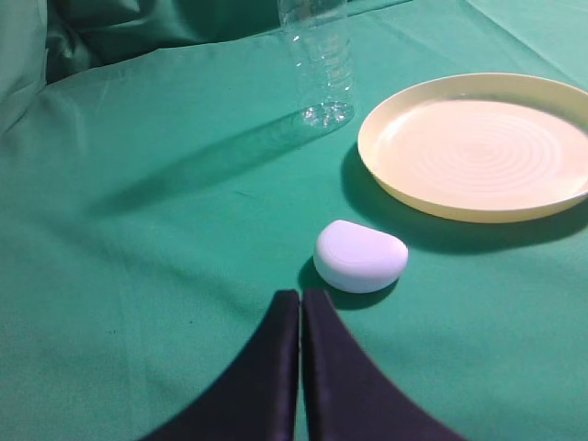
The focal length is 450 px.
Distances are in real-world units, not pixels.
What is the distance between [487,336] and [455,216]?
8.9cm

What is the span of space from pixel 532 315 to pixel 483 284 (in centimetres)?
3.1

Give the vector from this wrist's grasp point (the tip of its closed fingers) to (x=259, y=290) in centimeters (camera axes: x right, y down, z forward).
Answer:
(-2.6, 2.6, 18.8)

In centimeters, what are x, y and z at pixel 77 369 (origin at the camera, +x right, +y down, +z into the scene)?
(-14.3, 10.8, 30.1)

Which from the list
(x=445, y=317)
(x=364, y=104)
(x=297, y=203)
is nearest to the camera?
(x=445, y=317)

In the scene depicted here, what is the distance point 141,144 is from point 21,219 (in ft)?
0.453

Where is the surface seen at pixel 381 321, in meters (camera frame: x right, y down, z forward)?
(0.052, 0.068, 0.268)

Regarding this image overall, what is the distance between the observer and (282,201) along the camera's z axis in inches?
14.71

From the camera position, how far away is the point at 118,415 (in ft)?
0.882

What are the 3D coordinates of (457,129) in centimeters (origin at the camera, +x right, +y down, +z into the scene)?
(13.8, -6.5, 38.4)

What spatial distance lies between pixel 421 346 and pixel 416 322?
15 mm

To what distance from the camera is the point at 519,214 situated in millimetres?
287

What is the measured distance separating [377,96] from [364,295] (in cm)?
24.6

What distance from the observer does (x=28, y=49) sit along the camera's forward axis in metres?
0.626

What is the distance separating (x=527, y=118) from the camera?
0.371 m

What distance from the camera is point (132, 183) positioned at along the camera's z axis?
447 millimetres

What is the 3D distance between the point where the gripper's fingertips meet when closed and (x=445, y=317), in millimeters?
166

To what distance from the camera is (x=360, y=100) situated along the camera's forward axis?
46.2 cm

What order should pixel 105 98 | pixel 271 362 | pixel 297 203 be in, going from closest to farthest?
pixel 271 362
pixel 297 203
pixel 105 98

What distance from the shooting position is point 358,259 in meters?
0.271

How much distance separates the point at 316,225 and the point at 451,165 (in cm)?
11.6

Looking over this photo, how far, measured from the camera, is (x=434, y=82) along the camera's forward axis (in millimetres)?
417

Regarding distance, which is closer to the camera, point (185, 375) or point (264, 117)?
point (185, 375)

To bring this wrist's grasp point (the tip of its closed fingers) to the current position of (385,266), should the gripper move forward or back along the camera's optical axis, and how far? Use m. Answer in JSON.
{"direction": "forward", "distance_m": 0.147}

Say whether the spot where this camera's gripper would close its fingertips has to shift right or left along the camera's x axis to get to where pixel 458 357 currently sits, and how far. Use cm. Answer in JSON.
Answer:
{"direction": "right", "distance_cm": 8.5}
